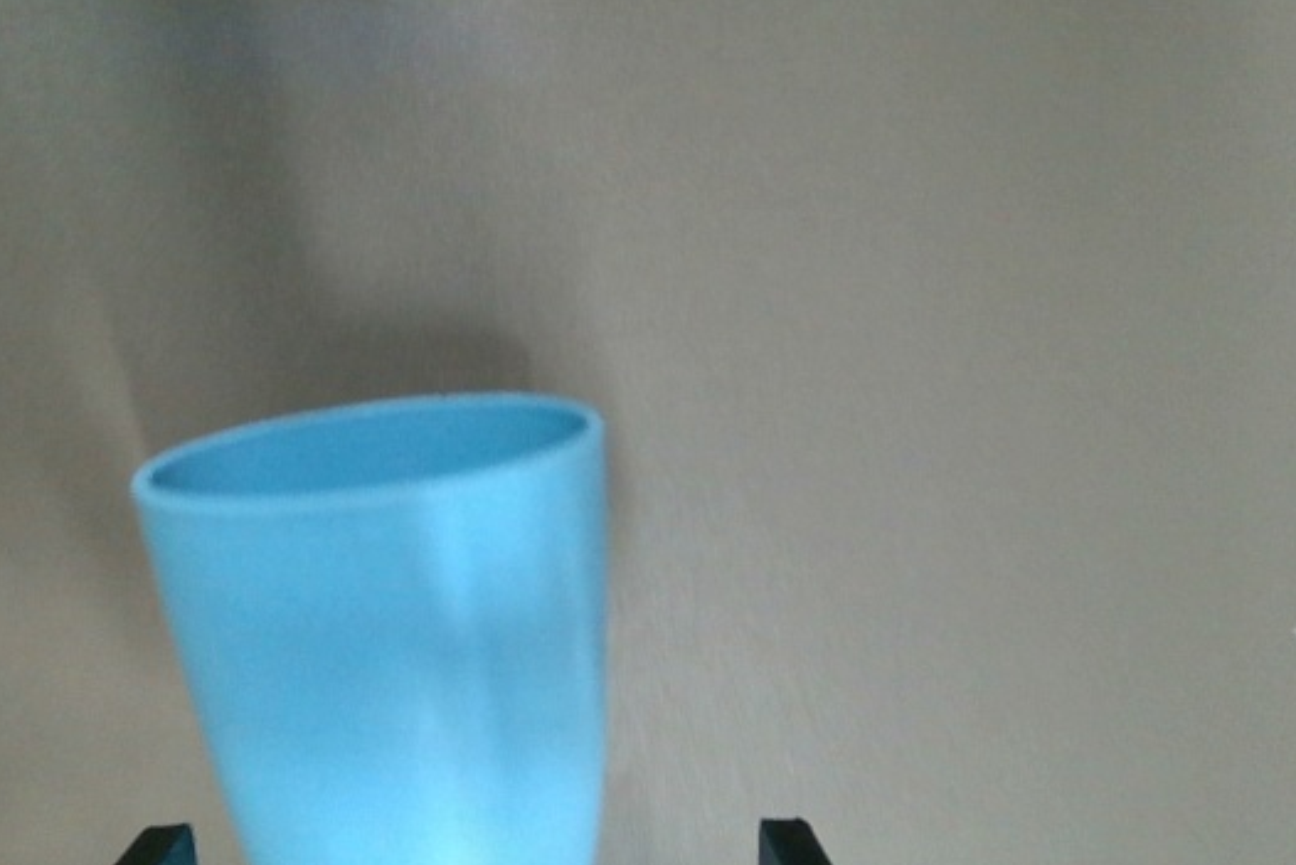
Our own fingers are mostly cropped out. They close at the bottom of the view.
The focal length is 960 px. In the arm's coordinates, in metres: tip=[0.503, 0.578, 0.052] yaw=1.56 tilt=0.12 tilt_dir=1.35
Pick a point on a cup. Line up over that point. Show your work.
Cup: pixel (380, 572)
Going straight down, the gripper lands at: (480, 838)
Offset right in the picture ~ -0.016 m
Offset up in the picture ~ 0.050 m
Picture right, in the arm's axes = (cos(yaw), sin(yaw)) = (cos(1.56), sin(1.56)) = (0.011, 1.000)
Picture up, in the arm's axes = (-sin(yaw), cos(yaw)) = (-1.000, 0.011)
Move = offset right * picture right + offset up * picture up = -0.016 * (0.011, 1.000) + 0.050 * (-1.000, 0.011) = (-0.050, -0.015) m
New position = tip + move = (0.503, 0.578) + (-0.050, -0.015) = (0.453, 0.563) m
Distance to move = sqrt((-0.050)**2 + (-0.015)**2) = 0.052 m
Lined up already (within 0.02 m)? 0.052 >= 0.02, so no
